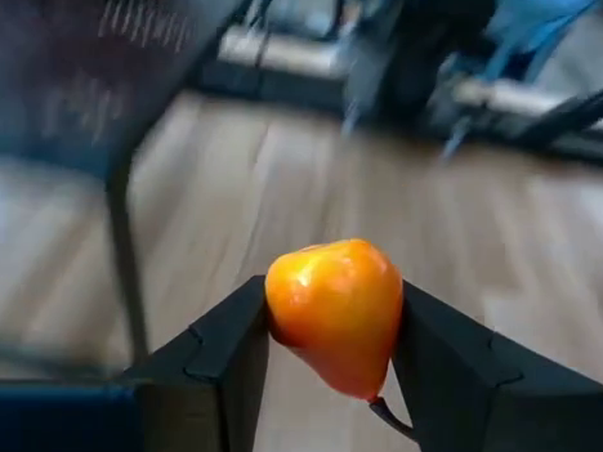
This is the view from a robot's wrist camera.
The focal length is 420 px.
Query: Is the distance from the camera to the orange fruit at pixel <335, 312> smaller than the distance from the camera to the point at <528, 206>? Write 1 for yes and 0 for no.
Result: 1
Query: From the camera, how far is the point at <311, 148>? Report lengths in mm. No need to be exact. Say it as you would aloud.
Result: three hundred ninety-eight millimetres
Query: Give the depth of the point at <442, 30> relative to the camera. Report lengths in mm. No need to be exact. Say it as you would aloud.
Result: three hundred seventy-seven millimetres
Query: does the camera sit more than 40 millimetres from the point at <499, 359>
Write 1 for yes and 0 for no.
Result: 1
